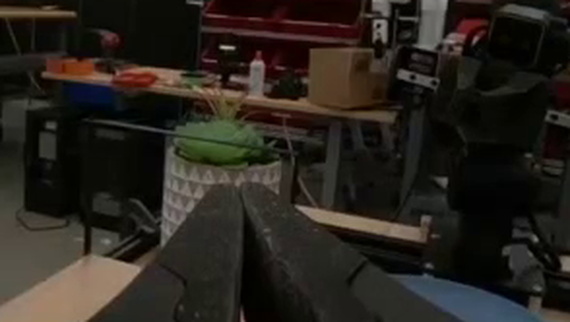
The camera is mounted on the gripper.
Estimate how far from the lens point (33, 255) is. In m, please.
Approximately 2.875m.
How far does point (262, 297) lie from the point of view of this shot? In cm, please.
8.9cm, roughly.
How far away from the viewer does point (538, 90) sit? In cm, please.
Close to 56.2cm.
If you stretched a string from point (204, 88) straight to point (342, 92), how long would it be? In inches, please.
roughly 32.6in
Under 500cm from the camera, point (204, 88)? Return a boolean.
True
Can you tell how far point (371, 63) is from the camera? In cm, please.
The camera is 283.4cm from point (371, 63).
